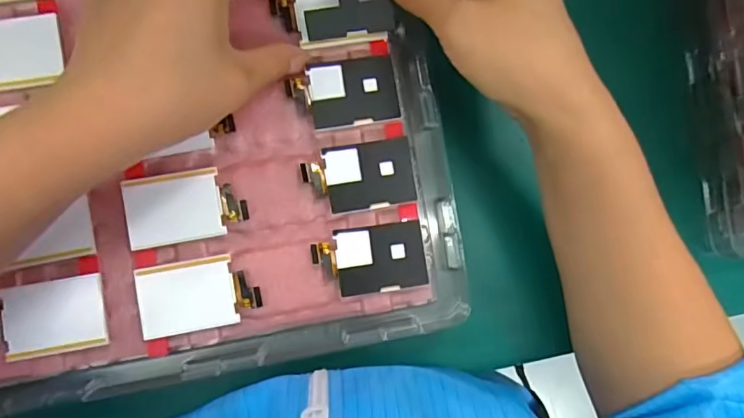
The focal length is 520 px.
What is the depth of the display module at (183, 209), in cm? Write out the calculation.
Endpoints: (126, 222), (231, 205)
Actual span: about 5.4 cm
Span in pixels = sqrt((231 - 126)^2 + (222 - 205)^2) = 106 px
Distance = focal length * actual span / span in pixels = 520 * 5.4 / 106 = 26.5 cm
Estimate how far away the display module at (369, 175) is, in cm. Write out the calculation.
Endpoints: (325, 182), (412, 168)
Actual span: about 4.6 cm
Span in pixels = sqrt((412 - 325)^2 + (182 - 168)^2) = 88 px
Distance = focal length * actual span / span in pixels = 520 * 4.6 / 88 = 27.2 cm
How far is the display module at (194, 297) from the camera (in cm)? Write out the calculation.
Endpoints: (138, 305), (234, 288)
Actual span: about 4.9 cm
Span in pixels = sqrt((234 - 138)^2 + (305 - 288)^2) = 97 px
Distance = focal length * actual span / span in pixels = 520 * 4.9 / 97 = 26.3 cm
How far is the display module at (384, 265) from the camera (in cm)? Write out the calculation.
Endpoints: (337, 263), (423, 251)
Actual span: about 4.5 cm
Span in pixels = sqrt((423 - 337)^2 + (263 - 251)^2) = 87 px
Distance = focal length * actual span / span in pixels = 520 * 4.5 / 87 = 26.9 cm
